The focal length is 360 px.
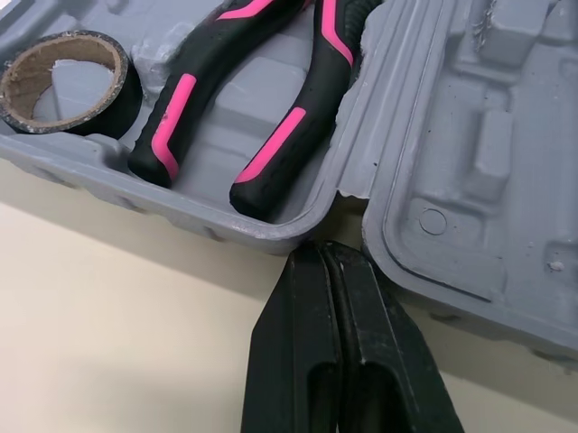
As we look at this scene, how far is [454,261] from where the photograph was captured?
7.8 centimetres

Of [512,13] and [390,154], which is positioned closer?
[390,154]

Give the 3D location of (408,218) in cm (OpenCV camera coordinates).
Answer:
(3.2, 0.0, 9.9)

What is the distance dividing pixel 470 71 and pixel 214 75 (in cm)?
8.6

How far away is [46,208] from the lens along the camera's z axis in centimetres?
10.7

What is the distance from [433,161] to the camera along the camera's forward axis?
0.342ft

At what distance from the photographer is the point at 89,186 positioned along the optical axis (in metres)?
0.093

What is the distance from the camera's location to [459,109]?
0.377ft

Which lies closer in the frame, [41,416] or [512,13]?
[41,416]

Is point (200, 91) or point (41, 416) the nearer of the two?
point (41, 416)

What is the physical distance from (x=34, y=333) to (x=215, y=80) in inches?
3.48

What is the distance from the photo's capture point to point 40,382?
0.088m

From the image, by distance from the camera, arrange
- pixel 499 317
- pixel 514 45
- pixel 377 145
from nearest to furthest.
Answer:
pixel 499 317, pixel 377 145, pixel 514 45

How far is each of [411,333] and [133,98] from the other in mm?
105

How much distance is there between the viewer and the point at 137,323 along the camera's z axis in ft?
0.307

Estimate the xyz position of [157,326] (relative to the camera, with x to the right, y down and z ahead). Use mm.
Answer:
(-36, 28, 93)

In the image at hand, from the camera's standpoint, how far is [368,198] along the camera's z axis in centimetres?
8.4

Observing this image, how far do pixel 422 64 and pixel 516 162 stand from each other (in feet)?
0.135

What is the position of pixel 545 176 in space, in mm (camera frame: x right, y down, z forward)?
(75, -13, 105)

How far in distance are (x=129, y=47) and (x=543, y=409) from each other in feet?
0.530

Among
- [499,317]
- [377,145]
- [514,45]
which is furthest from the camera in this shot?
[514,45]

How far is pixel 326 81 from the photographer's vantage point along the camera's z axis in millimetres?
104

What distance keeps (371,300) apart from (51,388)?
0.082 m
